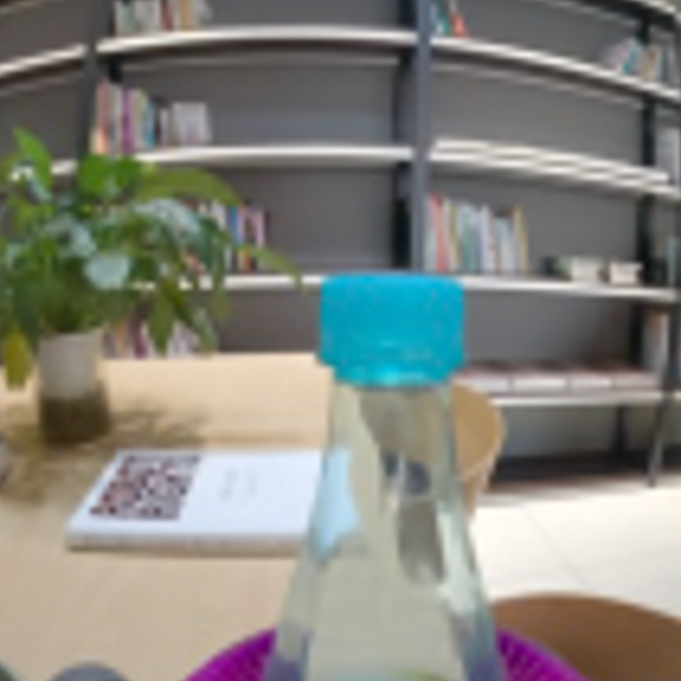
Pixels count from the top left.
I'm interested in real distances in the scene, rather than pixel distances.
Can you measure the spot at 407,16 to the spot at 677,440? 2.22 meters.
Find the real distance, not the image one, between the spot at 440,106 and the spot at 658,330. 1.26 meters.
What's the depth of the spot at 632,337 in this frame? 2.24 meters.
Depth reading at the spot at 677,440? 2.32 meters.
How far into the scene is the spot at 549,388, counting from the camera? 1.92 meters.
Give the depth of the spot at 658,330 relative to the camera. 2.07 meters.
